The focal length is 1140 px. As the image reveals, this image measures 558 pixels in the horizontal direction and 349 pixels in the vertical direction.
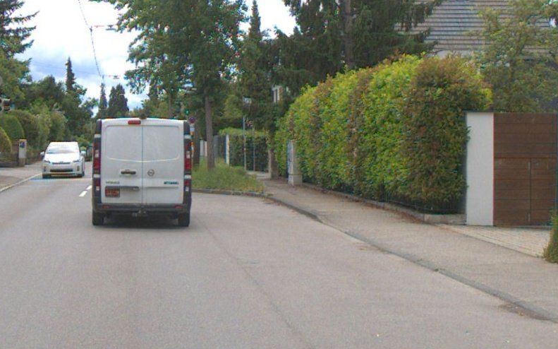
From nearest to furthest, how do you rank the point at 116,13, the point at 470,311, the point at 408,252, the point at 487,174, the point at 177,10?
the point at 470,311, the point at 408,252, the point at 487,174, the point at 177,10, the point at 116,13

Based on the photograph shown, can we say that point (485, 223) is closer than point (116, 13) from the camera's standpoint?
Yes

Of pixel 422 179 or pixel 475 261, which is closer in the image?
pixel 475 261

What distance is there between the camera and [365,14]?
41.3m

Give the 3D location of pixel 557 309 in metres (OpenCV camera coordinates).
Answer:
(2.68, 1.23, 11.35)

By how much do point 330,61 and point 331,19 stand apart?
6.16 ft

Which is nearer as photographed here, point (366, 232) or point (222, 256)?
point (222, 256)

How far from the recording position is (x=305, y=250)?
57.0 feet

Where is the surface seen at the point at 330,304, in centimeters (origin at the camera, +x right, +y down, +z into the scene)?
(51, 123, 1147)

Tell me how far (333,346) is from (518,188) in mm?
14053

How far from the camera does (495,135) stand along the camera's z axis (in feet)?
73.5

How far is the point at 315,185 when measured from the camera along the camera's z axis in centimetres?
3589

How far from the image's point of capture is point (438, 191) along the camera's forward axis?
876 inches

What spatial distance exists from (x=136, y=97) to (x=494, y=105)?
39.2 metres

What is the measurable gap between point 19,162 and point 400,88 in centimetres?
4198

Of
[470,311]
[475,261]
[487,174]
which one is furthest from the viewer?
[487,174]

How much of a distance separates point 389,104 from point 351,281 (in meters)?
11.7

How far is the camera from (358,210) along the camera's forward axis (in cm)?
2536

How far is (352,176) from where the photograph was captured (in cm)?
2813

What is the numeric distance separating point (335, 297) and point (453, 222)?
1068cm

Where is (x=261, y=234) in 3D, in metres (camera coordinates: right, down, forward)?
(-0.32, 1.01, 20.20)

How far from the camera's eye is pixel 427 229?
2105cm

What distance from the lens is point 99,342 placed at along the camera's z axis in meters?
8.93
